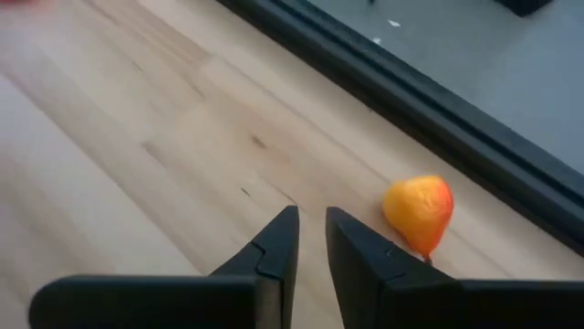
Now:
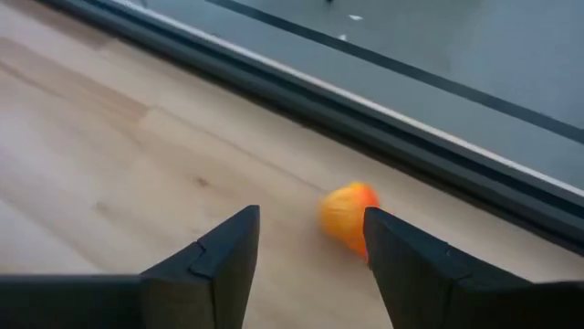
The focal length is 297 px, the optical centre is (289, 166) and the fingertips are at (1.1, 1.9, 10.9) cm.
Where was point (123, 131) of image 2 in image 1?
[181, 73]
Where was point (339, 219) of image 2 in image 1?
[412, 209]
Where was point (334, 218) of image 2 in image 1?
[406, 207]
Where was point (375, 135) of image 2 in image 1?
[450, 130]
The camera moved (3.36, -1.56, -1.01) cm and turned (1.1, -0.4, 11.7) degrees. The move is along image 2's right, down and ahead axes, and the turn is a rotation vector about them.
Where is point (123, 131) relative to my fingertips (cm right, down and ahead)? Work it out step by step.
Same point in image 1: (181, 73)
Lens distortion: small
With the camera's turn undone = (181, 73) rotated by (-1.1, 0.4, -11.7) degrees = (168, 103)
Disparity in x = 168 − 123 = 45 px
Pixels from centre = 168 − 289 = -121 px
Depth = (focal length × move right − pixels from centre × move ahead) ÷ disparity = (297 × 3.36 − (-121) × (-1.01)) ÷ 45 = (997.92 − 122.21) ÷ 45 = 875.71 ÷ 45 = 19.5 cm
Right of the camera = (x − centre x) × depth ÷ focal length = (123 − 289) × 19.5 ÷ 297 = -10.9 cm
Down from the camera = (y − centre y) × depth ÷ focal length = (131 − 166) × 19.5 ÷ 297 = -2.3 cm
Offset = (right, down, depth) − fingertips = (-10.9, -2.3, 19.5) − (1.1, 1.9, 10.9) = (-12.0, -4.2, 8.6) cm
Between the fingers? no
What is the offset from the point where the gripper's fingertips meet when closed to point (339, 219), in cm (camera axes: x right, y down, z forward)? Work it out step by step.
Same point in image 1: (412, 209)
Lens distortion: small
With the camera's turn undone = (412, 209) rotated by (-1.1, 0.4, -11.7) degrees = (421, 189)
Disparity in x = 421 − 339 = 82 px
Pixels from centre = 421 − 289 = 132 px
Depth = (focal length × move right − pixels from centre × move ahead) ÷ disparity = (297 × 3.36 − 132 × (-1.01)) ÷ 82 = (997.92 − (-133.32)) ÷ 82 = 1131.24 ÷ 82 = 13.8 cm
Right of the camera = (x − centre x) × depth ÷ focal length = (339 − 289) × 13.8 ÷ 297 = 2.3 cm
Down from the camera = (y − centre y) × depth ÷ focal length = (219 − 166) × 13.8 ÷ 297 = 2.5 cm
Offset = (right, down, depth) − fingertips = (2.3, 2.5, 13.8) − (1.1, 1.9, 10.9) = (1.2, 0.6, 2.9) cm
Between the fingers? no
